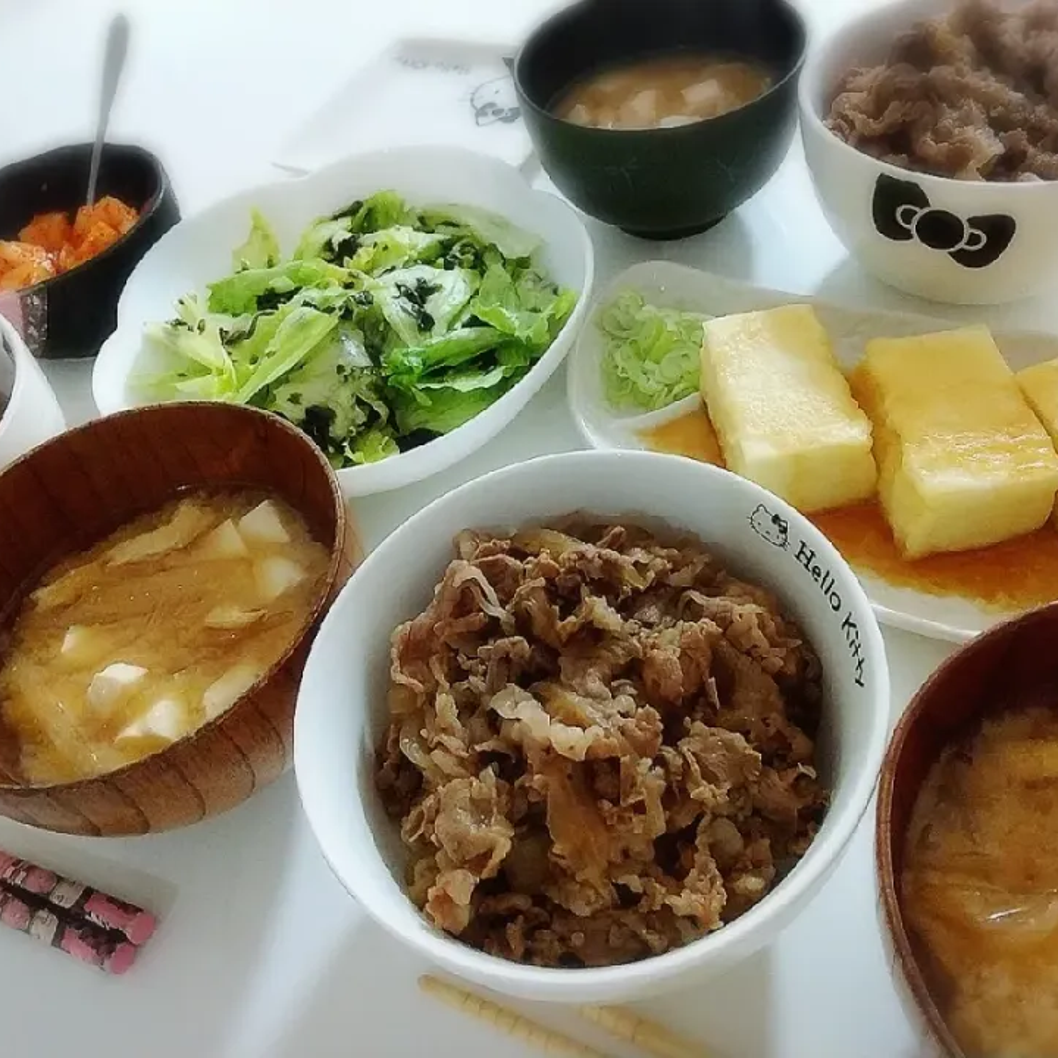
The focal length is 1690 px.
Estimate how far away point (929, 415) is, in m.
0.47
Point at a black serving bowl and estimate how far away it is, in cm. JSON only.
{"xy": [13, 204], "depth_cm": 58.5}
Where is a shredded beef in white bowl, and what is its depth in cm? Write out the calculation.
Position in the image: (591, 725)
Edges: (313, 822), (873, 628)
Apparent size = sqrt((873 - 313)**2 + (822 - 628)**2) = 593 px
Actual size ~ 13.8 cm
Distance from the camera = focal length * actual size / apparent size = 1690 * 13.8 / 593 = 39.3 cm
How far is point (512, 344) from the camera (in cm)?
53.5
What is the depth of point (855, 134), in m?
0.51
